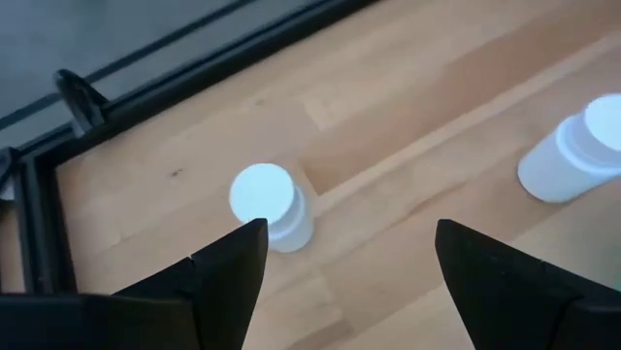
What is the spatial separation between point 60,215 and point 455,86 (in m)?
0.336

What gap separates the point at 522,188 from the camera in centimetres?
22.1

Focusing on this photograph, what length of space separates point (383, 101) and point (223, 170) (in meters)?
0.143

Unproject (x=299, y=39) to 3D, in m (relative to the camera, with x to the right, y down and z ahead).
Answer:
(-0.013, -0.132, 0.299)

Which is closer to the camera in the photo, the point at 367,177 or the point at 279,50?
the point at 367,177

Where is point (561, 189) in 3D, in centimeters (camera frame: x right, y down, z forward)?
(15.4, 0.7, 19.3)

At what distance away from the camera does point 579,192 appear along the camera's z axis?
0.191 metres

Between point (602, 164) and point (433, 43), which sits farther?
point (433, 43)

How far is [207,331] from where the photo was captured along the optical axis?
66 mm

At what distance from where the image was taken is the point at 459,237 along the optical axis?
8.9cm

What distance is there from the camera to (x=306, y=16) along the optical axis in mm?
292

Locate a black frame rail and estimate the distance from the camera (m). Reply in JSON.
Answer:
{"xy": [187, 82], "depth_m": 0.277}

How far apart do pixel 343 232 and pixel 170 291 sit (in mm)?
168

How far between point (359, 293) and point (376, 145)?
11.1cm

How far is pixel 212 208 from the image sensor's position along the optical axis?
0.780ft

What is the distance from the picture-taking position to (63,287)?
21.4 cm

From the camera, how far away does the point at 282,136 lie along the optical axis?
0.845 feet
